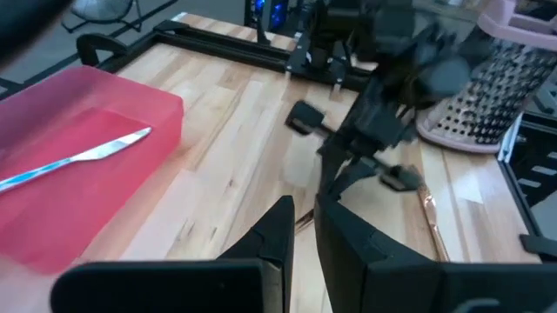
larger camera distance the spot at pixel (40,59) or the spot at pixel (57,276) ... the spot at pixel (40,59)
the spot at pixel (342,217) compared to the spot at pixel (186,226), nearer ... the spot at pixel (342,217)
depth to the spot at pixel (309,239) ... 346mm
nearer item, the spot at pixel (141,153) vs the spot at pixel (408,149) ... the spot at pixel (141,153)
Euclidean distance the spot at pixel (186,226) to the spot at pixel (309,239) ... 149mm
